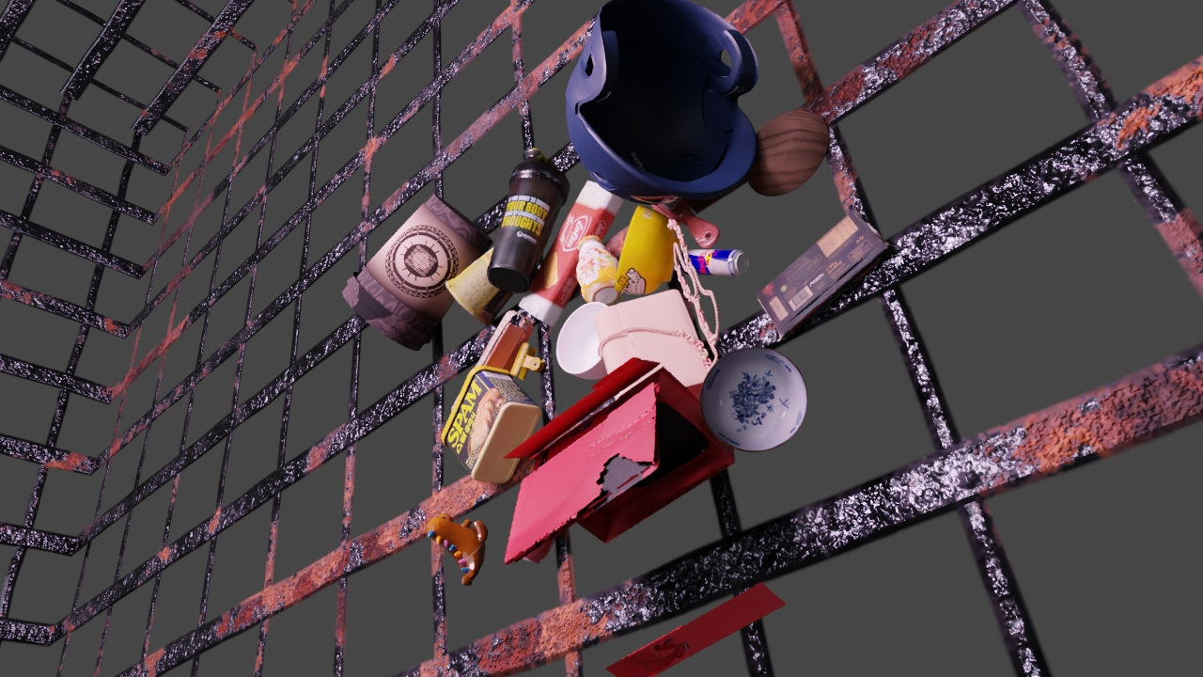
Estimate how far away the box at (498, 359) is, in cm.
129.9
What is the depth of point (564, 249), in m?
1.27
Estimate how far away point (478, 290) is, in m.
1.32
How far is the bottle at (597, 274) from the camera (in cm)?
121.4
